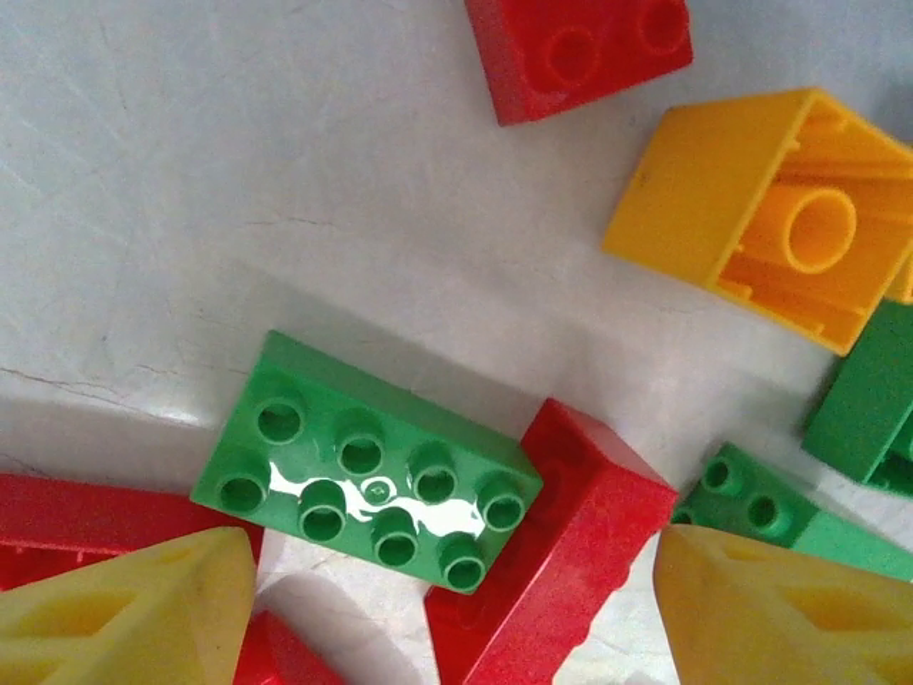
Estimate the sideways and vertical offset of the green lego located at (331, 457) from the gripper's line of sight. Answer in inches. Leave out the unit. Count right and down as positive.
-0.9, -0.3
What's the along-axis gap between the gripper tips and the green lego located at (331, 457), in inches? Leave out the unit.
0.7
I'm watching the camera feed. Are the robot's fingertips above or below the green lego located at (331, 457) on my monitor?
Below
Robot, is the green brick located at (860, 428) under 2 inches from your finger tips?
No
